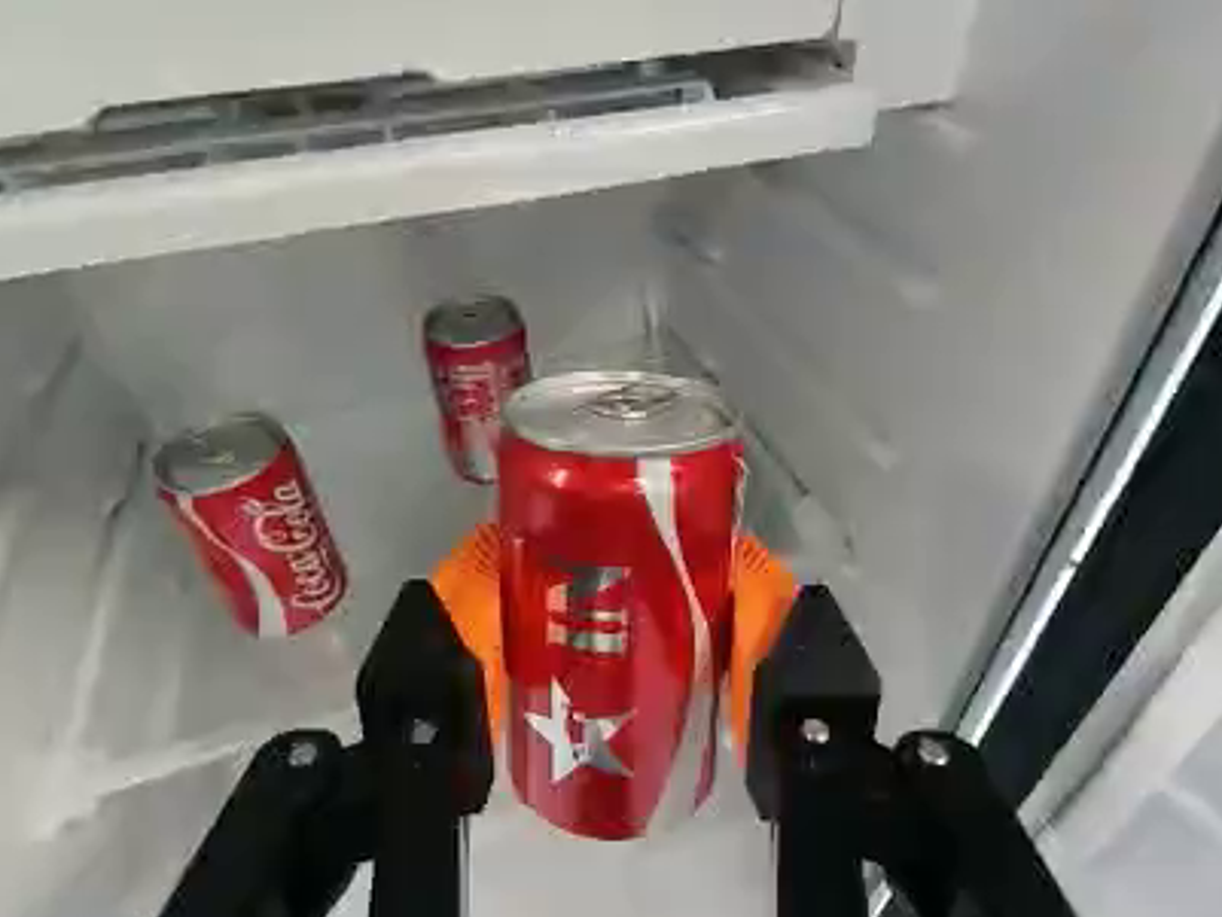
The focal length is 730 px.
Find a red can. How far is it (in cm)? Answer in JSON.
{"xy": [236, 479], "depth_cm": 30.8}
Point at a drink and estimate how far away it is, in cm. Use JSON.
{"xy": [470, 339], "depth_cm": 39.0}
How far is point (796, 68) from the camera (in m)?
0.229
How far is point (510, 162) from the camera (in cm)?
19.9
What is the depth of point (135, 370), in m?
0.466
